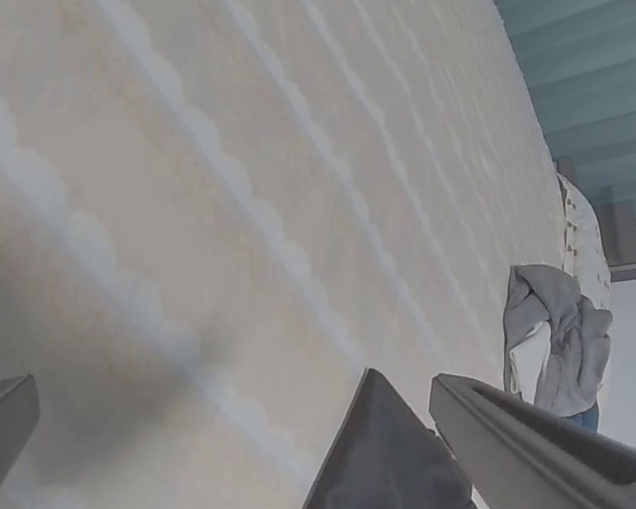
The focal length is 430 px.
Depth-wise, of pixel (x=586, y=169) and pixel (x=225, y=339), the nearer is pixel (x=225, y=339).
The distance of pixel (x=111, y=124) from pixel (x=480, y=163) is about 52 centimeters.
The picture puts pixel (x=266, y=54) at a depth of 23 centimeters.
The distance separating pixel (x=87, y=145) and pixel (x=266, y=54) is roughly 13 centimeters.
